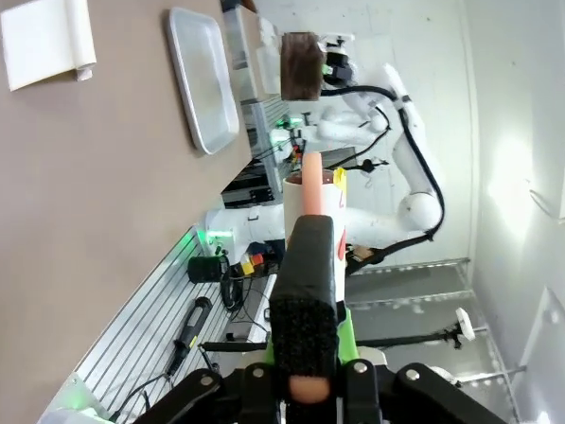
<question>Judging from the image, how far is the surface at (120,421) from the white spray bottle at (311,200)? I need it in millimetres. A rough figure will do. Say it as you would aloud.</question>
<answer>six hundred sixty-four millimetres</answer>
<question>am i right that the white spray bottle at (311,200) is further from camera than the surface at (267,282)
Answer yes or no.</question>
<answer>no</answer>
<question>Can you tell how far the surface at (209,308) is from the camera? I need it in millimetres. A rough figure will do. Say it as you would aloud.</question>
<answer>nine hundred sixty-four millimetres</answer>
<question>is the surface at (139,249) closer than 300 millimetres to the camera
Answer yes or no.</question>
<answer>no</answer>
<question>Camera-to-surface at (79,226) range? I need it in millimetres. A rough figure will do. Say it as you would aloud.</question>
<answer>four hundred one millimetres</answer>
<question>Camera-wise, the surface at (487,349) or the surface at (264,13), which is closer?</question>
<answer>the surface at (487,349)</answer>
